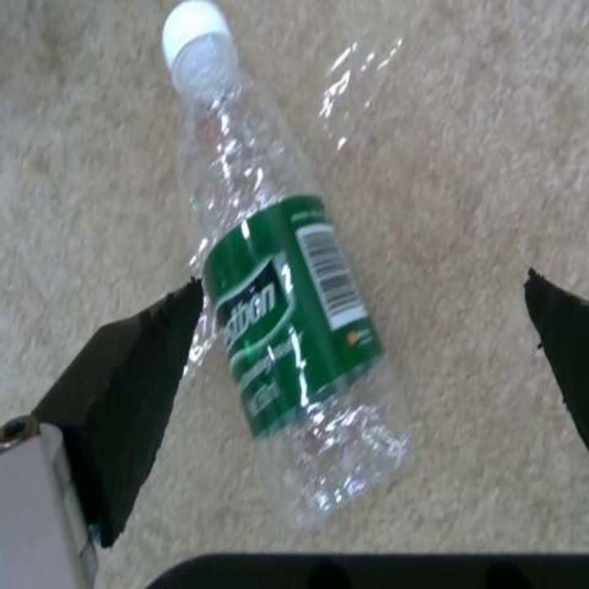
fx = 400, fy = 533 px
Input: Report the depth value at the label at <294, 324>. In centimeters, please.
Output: Approx. 14.0 centimeters
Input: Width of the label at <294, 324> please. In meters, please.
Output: Approx. 0.054 meters
